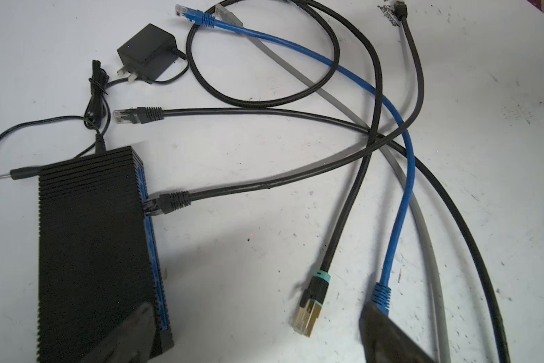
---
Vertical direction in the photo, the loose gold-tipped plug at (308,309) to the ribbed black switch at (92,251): up.
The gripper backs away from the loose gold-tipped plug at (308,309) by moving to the left.
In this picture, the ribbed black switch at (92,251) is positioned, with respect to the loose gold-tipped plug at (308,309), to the left.
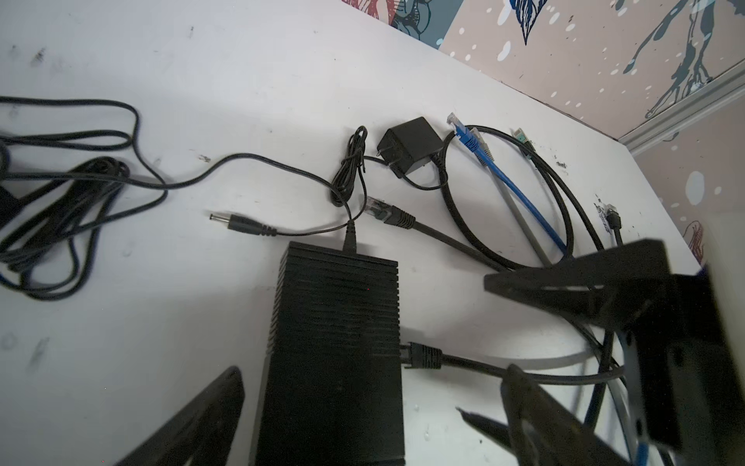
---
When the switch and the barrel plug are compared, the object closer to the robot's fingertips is the switch.
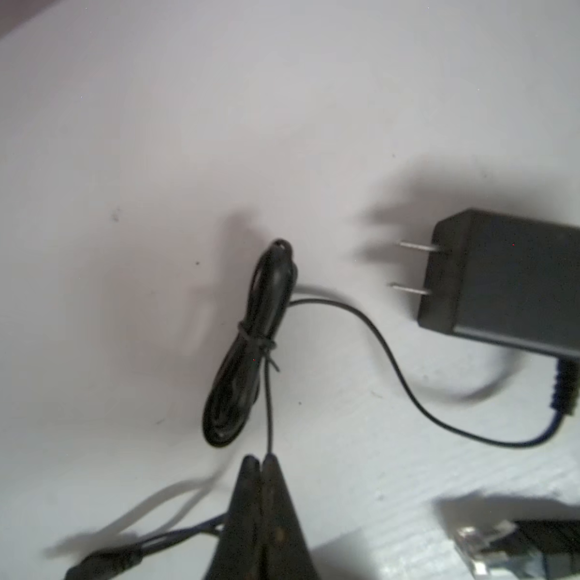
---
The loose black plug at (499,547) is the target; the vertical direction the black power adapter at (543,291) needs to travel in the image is down.
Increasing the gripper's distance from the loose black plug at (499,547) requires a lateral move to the left.
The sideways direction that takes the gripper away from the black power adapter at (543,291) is left.
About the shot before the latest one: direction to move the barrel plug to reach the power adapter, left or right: right
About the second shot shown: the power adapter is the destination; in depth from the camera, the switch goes farther
